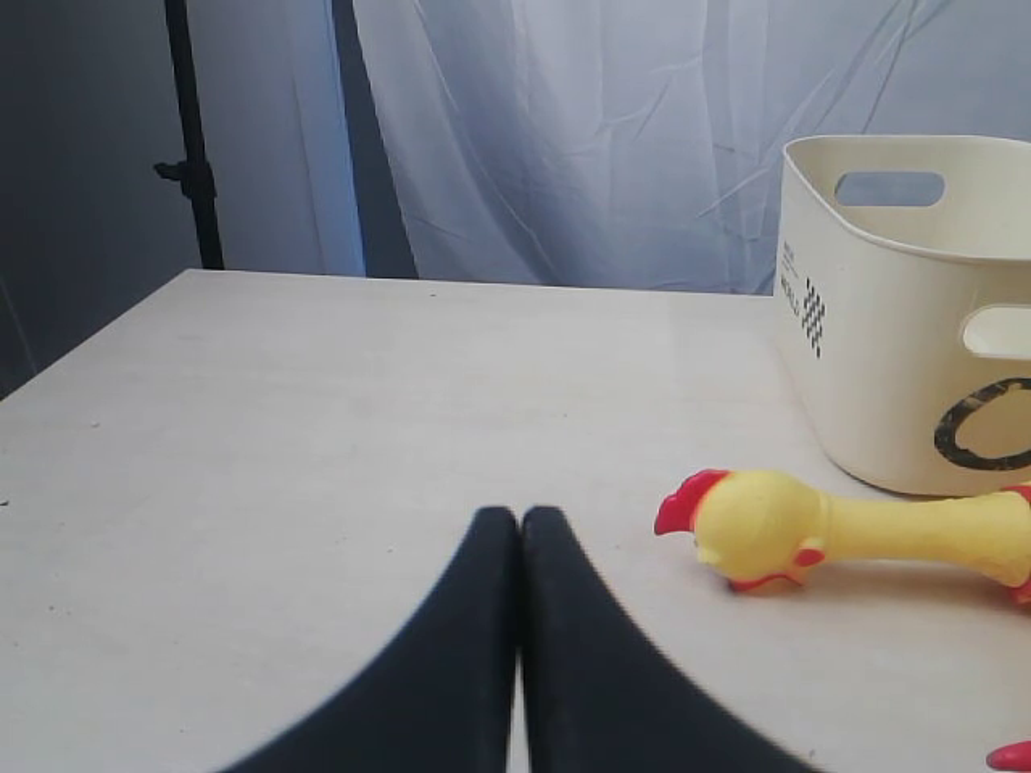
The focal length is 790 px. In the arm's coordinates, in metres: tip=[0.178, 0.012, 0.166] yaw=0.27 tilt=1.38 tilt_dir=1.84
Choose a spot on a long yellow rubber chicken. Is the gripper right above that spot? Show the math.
Long yellow rubber chicken: at (764, 527)
Where the gripper would land: below the image
Offset right in the image ≈ 0.109 m
Offset up in the image ≈ 0.173 m
Image right, in the arm's axes = (cos(yaw), sin(yaw)) = (cos(0.27), sin(0.27)) = (0.964, 0.267)
Image up, in the arm's axes = (-sin(yaw), cos(yaw)) = (-0.267, 0.964)
Move = offset right × image right + offset up × image up = 0.109 × (0.964, 0.267) + 0.173 × (-0.267, 0.964) = (0.059, 0.196) m
New position = tip + move = (0.178, 0.012) + (0.059, 0.196) = (0.237, 0.208) m
Length of the move = √(0.059² + 0.196²) = 0.205 m
Lined up (within 0.02 m)? 0.205 ≥ 0.02, so no
